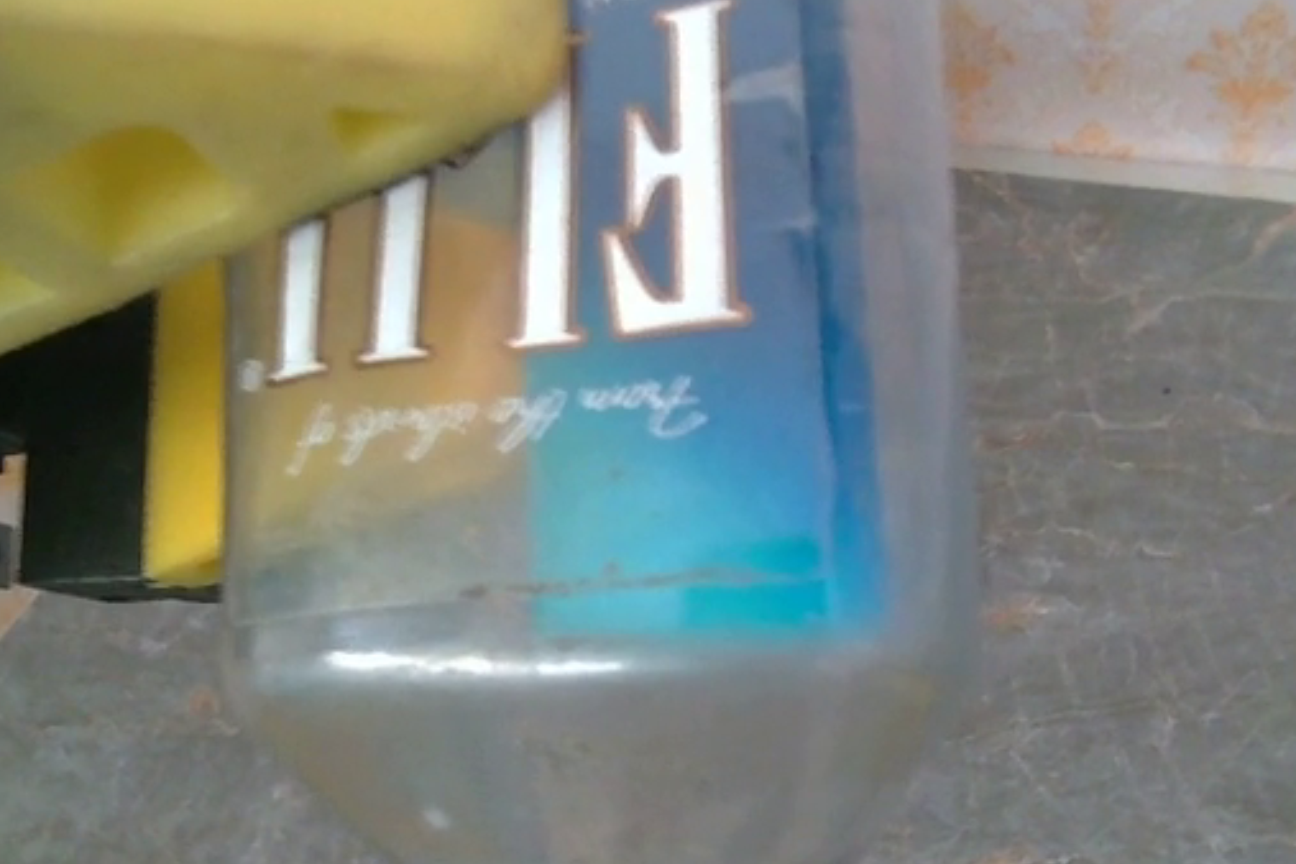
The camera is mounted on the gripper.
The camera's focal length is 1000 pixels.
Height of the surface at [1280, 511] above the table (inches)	0
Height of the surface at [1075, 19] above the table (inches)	2
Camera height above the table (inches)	14
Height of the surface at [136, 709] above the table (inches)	0
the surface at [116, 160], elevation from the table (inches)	13
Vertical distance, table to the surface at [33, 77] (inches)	13
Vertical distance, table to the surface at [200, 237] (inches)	13
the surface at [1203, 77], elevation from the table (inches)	1
